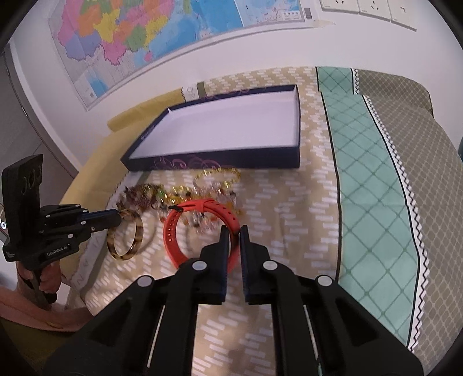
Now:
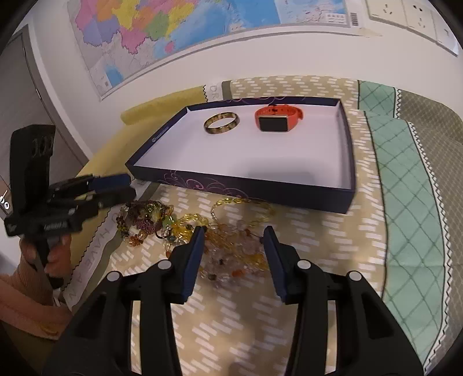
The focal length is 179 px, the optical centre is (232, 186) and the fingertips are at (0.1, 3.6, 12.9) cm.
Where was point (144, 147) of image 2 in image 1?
[135, 144]
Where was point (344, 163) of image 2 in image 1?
[295, 130]
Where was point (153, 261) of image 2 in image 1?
[150, 227]
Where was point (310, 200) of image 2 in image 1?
[268, 161]
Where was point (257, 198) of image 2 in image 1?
[227, 165]
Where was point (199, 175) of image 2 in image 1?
[182, 155]
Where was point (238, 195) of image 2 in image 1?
[212, 166]
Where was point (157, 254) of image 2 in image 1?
[153, 223]
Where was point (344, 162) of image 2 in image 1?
[295, 130]
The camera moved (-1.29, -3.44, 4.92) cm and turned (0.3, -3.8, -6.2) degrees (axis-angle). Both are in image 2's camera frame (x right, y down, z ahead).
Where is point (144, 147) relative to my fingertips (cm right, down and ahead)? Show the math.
Same point in image 1: (135, 144)
Lens distortion: too large to triangulate
Estimated depth ~ 27.2 cm
Right of the camera ~ -15.0 cm
Down from the camera ~ -6.6 cm
Offset = (right, down, depth) - fingertips = (-15.0, -6.6, 27.2) - (0.1, 3.6, 12.9) = (-15.1, -10.2, 14.3) cm
Between the fingers? no
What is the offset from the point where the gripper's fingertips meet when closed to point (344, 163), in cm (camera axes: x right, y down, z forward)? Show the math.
Same point in image 1: (295, 130)
Lens distortion: too large to triangulate
Estimated depth ~ 16.3 cm
Right of the camera ~ 12.0 cm
Down from the camera ~ -2.5 cm
Offset = (right, down, depth) - fingertips = (12.0, -2.5, 16.3) - (0.1, 3.6, 12.9) = (11.9, -6.1, 3.4) cm
Between the fingers? no
